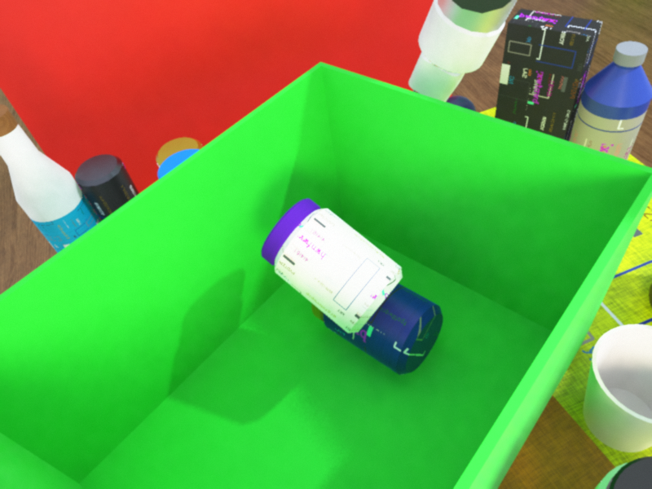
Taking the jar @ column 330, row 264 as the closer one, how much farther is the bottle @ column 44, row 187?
4.7 inches
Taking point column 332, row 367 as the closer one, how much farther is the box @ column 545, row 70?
3.5 inches
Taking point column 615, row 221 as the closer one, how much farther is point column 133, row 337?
2.5 inches
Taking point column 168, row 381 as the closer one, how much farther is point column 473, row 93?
68.2 inches
